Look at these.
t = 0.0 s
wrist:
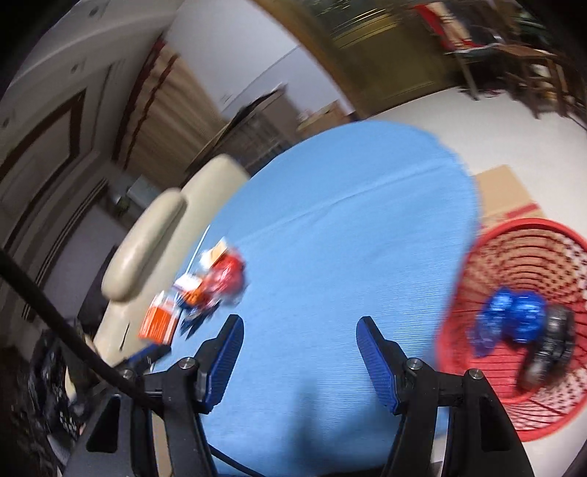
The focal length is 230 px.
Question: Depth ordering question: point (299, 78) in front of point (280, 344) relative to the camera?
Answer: No.

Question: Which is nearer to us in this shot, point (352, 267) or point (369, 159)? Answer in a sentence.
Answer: That would be point (352, 267).

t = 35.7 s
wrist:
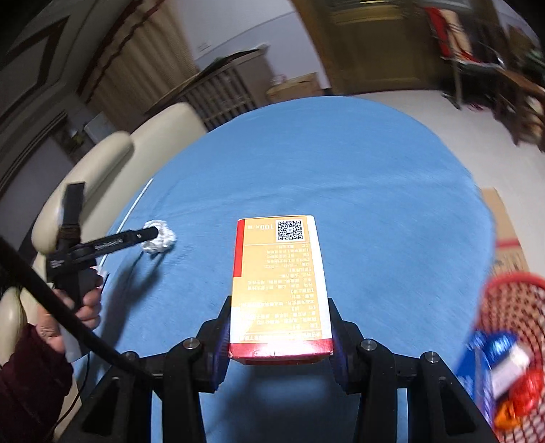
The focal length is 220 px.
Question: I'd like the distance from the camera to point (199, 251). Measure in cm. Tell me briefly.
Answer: Roughly 25.0 centimeters.

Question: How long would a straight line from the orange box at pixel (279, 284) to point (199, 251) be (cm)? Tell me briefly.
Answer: approx 17.0 centimeters

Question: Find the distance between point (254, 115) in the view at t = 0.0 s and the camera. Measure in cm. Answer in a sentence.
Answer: The depth is 176.1 centimeters.

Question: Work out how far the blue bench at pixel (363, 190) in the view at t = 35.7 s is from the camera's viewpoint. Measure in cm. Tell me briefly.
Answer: Close to 20.0 centimeters.

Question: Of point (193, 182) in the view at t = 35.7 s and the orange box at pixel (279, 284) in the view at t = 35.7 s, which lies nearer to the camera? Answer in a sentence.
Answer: The orange box at pixel (279, 284) in the view at t = 35.7 s is the nearer one.

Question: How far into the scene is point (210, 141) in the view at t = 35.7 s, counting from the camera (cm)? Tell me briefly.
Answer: Estimated at 56.3 centimeters.

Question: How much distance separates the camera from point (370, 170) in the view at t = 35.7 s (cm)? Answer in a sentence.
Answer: That's 21.6 centimeters.

